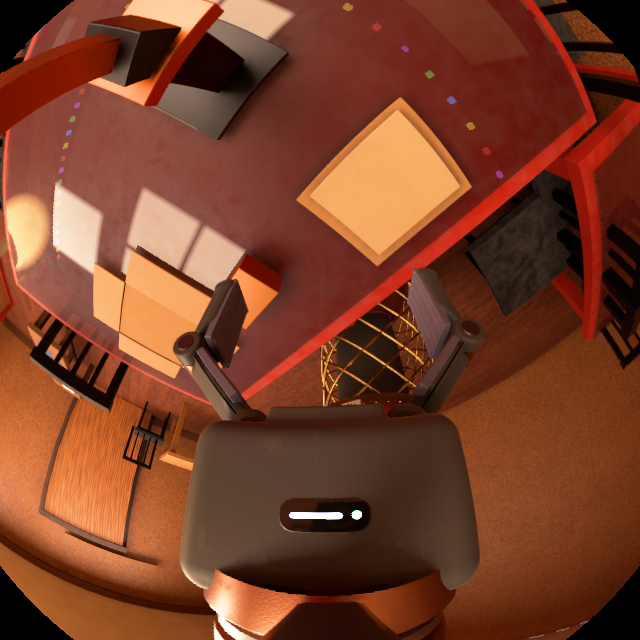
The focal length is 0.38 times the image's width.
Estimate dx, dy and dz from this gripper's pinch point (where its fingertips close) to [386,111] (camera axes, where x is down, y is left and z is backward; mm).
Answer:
(-260, -85, -96)

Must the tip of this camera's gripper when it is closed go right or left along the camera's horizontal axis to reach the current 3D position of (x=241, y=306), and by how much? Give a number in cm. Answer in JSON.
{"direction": "left", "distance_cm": 4.8}

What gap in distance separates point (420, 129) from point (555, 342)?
9.548ft

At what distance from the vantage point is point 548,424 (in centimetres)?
152.4

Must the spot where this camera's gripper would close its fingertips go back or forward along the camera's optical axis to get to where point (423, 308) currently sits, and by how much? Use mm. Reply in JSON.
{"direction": "back", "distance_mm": 22}

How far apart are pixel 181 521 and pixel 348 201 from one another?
4291mm

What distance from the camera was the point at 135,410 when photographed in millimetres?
2751

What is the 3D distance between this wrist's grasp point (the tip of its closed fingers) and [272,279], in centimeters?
29.1

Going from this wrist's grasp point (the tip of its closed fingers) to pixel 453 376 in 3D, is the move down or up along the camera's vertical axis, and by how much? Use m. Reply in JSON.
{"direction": "down", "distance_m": 0.039}

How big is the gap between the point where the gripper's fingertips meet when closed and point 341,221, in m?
0.25

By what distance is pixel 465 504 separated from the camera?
1.40 inches

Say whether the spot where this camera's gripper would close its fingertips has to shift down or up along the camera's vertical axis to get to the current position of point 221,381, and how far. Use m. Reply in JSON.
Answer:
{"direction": "down", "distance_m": 0.040}

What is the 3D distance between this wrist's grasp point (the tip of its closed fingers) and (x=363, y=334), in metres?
0.96

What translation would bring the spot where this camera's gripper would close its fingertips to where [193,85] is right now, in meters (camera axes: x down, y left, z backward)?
(-0.228, 0.136, -0.009)

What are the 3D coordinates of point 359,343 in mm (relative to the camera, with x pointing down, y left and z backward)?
(101, -170, -1037)

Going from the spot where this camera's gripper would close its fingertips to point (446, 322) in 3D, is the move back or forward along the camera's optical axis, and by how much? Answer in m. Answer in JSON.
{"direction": "back", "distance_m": 0.042}

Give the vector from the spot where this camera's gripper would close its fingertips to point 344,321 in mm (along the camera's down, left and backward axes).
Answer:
(21, -50, -393)

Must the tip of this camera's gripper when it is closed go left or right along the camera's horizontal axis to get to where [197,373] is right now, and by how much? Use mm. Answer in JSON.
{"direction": "left", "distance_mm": 55}

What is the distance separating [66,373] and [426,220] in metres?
1.14

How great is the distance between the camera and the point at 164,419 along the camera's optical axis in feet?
10.08
